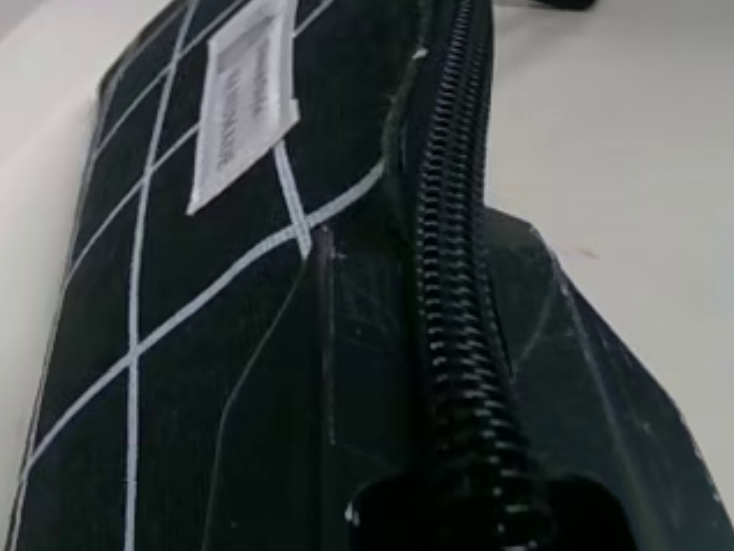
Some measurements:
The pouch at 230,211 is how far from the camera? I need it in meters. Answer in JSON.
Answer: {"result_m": 0.139}
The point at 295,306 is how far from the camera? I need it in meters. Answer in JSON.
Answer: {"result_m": 0.074}
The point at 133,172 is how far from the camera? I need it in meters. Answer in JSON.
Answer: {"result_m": 0.180}
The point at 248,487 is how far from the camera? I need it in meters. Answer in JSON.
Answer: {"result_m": 0.065}
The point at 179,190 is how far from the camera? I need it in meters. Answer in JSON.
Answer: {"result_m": 0.158}
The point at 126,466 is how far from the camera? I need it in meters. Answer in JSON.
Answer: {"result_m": 0.130}
